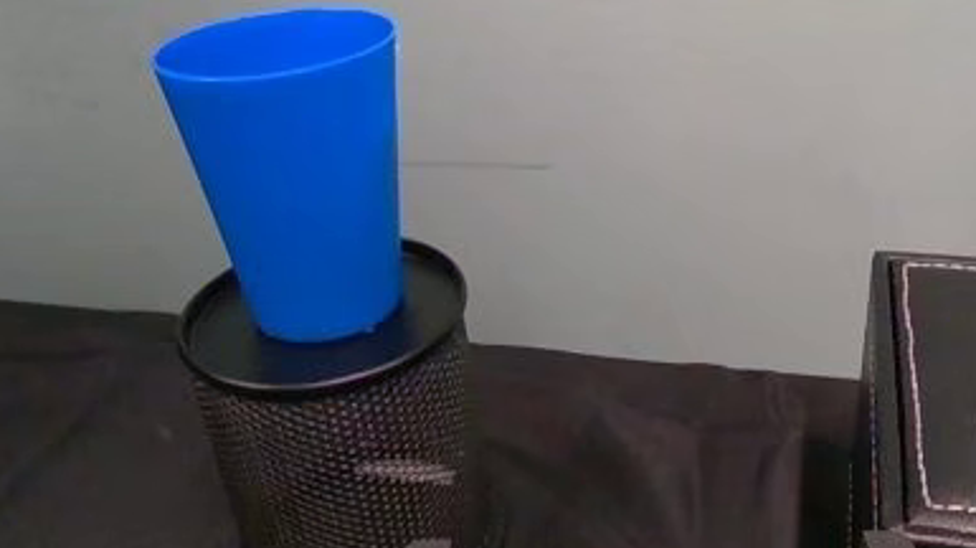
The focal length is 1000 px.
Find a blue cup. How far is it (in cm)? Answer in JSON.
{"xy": [277, 95], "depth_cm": 23.6}
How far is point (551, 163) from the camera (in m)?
0.719
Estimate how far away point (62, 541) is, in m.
0.349
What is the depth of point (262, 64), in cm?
28.6
